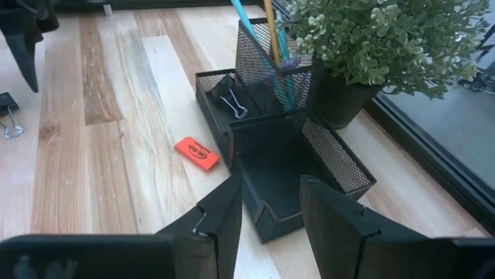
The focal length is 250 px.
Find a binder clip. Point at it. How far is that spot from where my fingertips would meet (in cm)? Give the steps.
Where the fingertips would meet: pixel (273, 183), depth ≈ 10.9 cm
Binder clip: pixel (224, 88), depth ≈ 31.2 cm
Forward = object depth − fingertip depth = 31.2 − 10.9 = 20.3 cm
Right of the fingertips ≈ -4.0 cm
Down from the fingertips ≈ -8.3 cm
Straight-line distance = √(forward² + right² + down²) = √(20.3² + (-4.0)² + (-8.3)²) = 22.3 cm
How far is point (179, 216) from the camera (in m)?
0.23
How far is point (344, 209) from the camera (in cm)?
7.2
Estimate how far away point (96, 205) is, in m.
0.22
